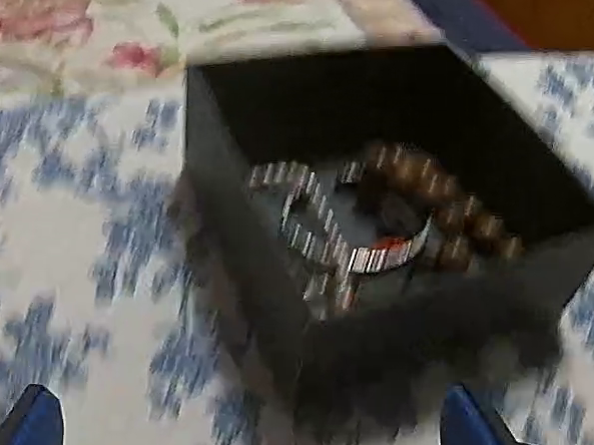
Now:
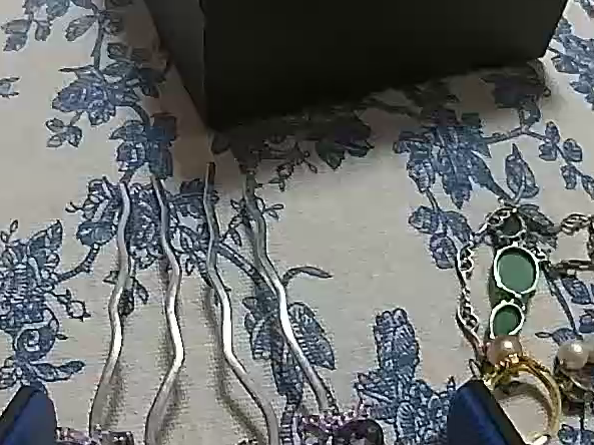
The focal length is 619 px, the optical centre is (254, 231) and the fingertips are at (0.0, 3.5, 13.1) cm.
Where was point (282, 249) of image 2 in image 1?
out of view
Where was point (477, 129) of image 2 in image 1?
[504, 395]
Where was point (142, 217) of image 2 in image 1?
out of view
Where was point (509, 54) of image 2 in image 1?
[534, 321]
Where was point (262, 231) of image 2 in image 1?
out of view
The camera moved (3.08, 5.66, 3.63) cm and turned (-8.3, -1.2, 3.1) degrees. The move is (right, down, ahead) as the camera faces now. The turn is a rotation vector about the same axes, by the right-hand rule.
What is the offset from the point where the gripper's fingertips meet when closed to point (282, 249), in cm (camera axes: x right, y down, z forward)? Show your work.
Same point in image 1: out of view, so can't triangulate
Estimated depth ≈ 15.0 cm
Right of the camera = (x − centre x) × depth / focal length = (282 − 254) × 15.0 / 619 = 0.7 cm
Down from the camera = (y − centre y) × depth / focal length = (249 − 231) × 15.0 / 619 = 0.4 cm
Offset = (right, down, depth) − fingertips = (0.7, 0.4, 15.0) − (0.0, 3.5, 13.1) = (0.7, -3.1, 1.9) cm
Between the fingers? no
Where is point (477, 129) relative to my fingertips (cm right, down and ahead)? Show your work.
Same point in image 1: (504, 395)
Lens distortion: too large to triangulate
Estimated depth ≈ 17.7 cm
Right of the camera ≈ 6.8 cm
Down from the camera ≈ -3.1 cm
Offset = (right, down, depth) − fingertips = (6.8, -3.1, 17.7) − (0.0, 3.5, 13.1) = (6.8, -6.6, 4.6) cm
Between the fingers? no
